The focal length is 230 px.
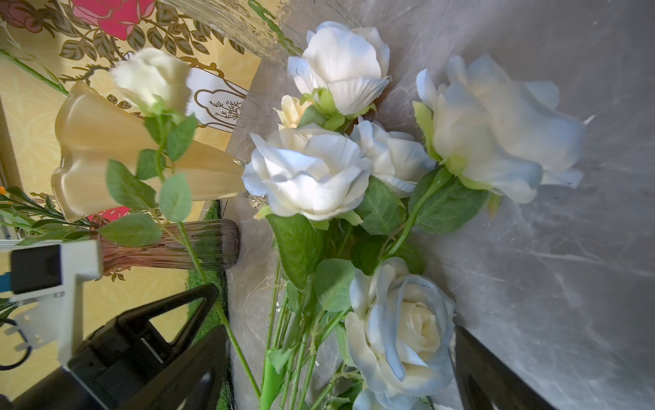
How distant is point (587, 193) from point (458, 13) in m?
0.152

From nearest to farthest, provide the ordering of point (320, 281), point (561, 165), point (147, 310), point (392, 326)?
point (561, 165), point (392, 326), point (320, 281), point (147, 310)

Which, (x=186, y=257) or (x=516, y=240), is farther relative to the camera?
(x=186, y=257)

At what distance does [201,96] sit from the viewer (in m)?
0.523

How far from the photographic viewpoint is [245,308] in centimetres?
42.2

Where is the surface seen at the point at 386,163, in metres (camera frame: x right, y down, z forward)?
(0.038, -0.029, 0.167)

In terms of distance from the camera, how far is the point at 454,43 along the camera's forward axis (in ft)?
0.596

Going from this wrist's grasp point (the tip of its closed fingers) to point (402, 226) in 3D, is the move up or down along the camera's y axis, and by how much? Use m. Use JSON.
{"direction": "up", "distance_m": 0.037}

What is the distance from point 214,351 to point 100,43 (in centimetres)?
57.7

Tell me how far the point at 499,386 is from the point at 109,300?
3.053 ft

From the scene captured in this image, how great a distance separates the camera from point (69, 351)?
0.555ft

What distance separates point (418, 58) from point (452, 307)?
190mm

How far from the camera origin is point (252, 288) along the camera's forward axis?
0.408 meters

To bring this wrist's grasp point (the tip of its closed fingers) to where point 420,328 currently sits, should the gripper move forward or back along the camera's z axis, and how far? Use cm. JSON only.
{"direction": "forward", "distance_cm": 3.5}

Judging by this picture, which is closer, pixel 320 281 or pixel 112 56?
pixel 320 281

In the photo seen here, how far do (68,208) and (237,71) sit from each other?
393 mm

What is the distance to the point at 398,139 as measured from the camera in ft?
0.533

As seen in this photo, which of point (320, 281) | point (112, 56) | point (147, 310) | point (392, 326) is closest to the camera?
point (392, 326)

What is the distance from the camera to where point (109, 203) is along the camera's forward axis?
0.263 m

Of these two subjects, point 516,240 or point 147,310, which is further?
point 147,310

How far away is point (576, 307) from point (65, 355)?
0.331 metres

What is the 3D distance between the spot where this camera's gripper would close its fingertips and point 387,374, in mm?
49

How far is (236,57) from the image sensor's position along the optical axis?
0.488 meters

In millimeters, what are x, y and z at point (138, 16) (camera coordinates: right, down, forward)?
(-337, -302, 393)

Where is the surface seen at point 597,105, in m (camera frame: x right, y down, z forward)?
(0.139, -0.050, 0.122)

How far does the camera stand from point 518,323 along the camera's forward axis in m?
0.137

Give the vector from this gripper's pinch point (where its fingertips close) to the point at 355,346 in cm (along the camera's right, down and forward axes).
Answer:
(1.1, 2.3, 3.4)
